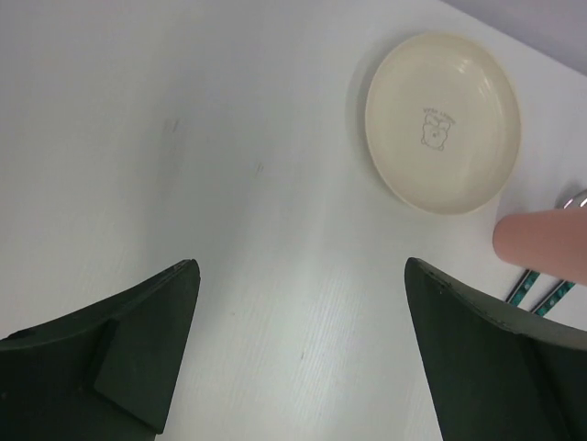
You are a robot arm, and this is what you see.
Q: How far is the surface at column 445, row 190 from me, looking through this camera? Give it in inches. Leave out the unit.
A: 16.2
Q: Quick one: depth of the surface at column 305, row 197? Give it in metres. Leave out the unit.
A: 0.370
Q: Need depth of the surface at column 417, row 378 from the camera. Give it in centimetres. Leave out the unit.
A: 40.3
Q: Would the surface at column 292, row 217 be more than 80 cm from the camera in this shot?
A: No.
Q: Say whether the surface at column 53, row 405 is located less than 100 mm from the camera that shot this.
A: Yes.
